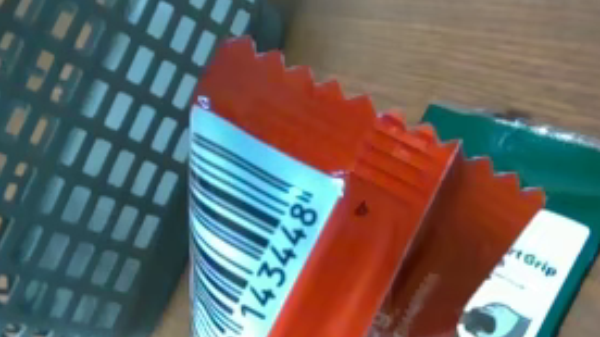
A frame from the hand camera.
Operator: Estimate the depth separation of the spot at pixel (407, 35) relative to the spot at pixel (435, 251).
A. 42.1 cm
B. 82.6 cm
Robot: A
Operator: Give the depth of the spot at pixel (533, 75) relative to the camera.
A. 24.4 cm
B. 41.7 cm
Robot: B
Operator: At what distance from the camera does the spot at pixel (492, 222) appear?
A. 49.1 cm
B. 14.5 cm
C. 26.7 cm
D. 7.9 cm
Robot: D
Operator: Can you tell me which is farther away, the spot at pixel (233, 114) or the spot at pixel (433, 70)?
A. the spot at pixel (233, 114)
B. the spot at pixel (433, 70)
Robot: B
